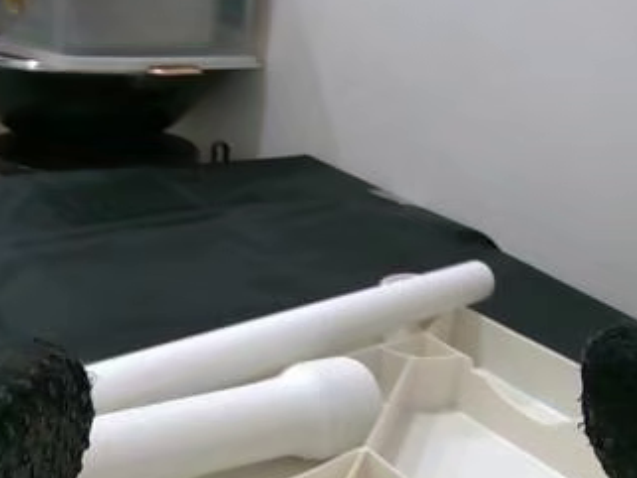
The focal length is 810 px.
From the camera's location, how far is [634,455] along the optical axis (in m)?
0.088

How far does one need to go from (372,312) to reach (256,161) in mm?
428

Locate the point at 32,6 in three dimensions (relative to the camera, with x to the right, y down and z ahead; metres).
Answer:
(-0.298, -0.241, 0.847)

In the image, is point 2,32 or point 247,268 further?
point 2,32

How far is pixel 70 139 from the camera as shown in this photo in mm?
878

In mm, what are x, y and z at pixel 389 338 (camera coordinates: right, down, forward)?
(38, 54, 435)

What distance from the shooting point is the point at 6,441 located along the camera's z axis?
0.074m

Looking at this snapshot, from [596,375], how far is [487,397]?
12.42 inches

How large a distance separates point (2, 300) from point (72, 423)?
16.87 inches

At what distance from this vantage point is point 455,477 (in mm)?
340

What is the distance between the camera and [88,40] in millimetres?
831

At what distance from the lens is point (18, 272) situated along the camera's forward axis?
527 mm

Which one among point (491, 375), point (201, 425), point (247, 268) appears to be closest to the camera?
point (201, 425)

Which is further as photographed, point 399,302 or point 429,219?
point 429,219

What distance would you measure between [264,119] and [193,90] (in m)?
0.088

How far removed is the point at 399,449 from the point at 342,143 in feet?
1.721

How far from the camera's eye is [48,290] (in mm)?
510

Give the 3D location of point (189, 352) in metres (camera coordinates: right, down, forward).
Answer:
(-0.059, 0.052, 0.368)

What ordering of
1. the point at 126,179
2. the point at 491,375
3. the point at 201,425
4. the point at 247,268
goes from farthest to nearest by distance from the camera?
the point at 126,179
the point at 247,268
the point at 491,375
the point at 201,425

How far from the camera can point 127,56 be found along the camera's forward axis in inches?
33.55

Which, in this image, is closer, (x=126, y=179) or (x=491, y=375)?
(x=491, y=375)

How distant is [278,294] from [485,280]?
0.442ft

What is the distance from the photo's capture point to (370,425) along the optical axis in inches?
14.27
